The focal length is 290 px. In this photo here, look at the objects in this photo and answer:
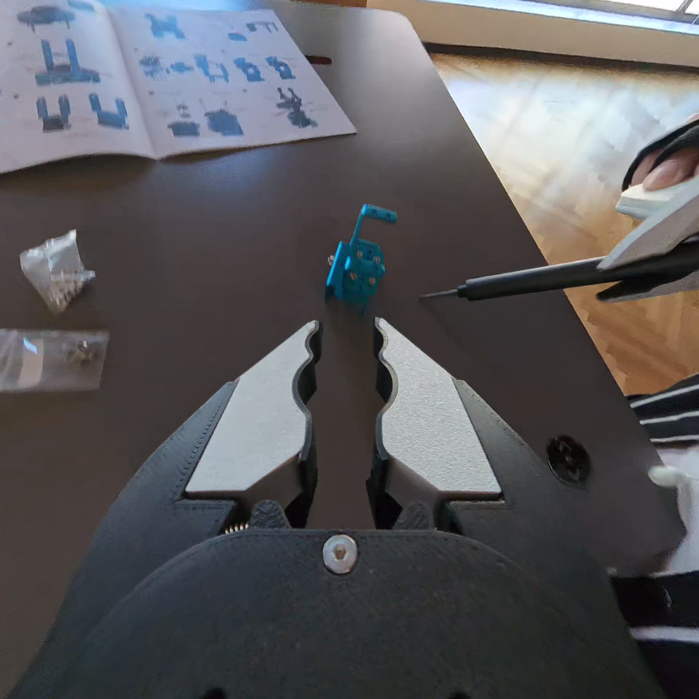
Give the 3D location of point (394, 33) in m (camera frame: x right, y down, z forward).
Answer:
(0.068, -0.485, 0.449)

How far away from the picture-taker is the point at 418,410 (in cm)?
8.4

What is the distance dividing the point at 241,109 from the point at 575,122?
11.673ft

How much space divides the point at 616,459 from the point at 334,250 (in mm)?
271

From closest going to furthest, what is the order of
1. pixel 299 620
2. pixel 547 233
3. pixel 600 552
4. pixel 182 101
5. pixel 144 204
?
pixel 299 620
pixel 600 552
pixel 144 204
pixel 182 101
pixel 547 233

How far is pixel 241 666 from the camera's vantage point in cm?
3.9

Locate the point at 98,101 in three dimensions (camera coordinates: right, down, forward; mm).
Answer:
(-237, -235, 277)

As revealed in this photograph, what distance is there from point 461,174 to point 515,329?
19.6 cm

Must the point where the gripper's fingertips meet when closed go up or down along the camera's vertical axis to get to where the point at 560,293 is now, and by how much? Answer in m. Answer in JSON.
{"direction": "up", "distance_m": 0.038}

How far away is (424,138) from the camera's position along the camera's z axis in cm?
34.8

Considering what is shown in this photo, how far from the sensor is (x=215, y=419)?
0.081m

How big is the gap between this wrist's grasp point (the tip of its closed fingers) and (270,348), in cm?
8.3

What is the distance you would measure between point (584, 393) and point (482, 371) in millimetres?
86

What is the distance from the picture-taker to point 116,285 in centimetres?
21.5

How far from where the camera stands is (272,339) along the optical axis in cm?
21.6

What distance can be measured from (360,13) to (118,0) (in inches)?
13.16

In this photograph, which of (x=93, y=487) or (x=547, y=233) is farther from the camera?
(x=547, y=233)

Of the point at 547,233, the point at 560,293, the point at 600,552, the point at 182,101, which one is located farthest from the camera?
the point at 547,233

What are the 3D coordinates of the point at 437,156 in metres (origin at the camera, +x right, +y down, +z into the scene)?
(0.100, -0.221, 0.336)

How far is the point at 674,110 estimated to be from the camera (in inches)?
117.30

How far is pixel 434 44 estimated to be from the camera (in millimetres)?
2739

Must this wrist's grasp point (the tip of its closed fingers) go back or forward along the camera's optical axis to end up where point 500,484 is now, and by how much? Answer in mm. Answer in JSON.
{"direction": "back", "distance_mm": 88}

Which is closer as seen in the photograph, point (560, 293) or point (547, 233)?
point (560, 293)

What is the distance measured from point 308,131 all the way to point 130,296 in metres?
0.254

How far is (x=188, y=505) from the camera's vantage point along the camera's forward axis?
0.061 metres

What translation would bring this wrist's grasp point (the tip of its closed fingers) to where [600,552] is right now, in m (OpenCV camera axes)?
(0.161, 0.144, 0.034)

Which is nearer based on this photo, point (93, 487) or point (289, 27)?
point (93, 487)
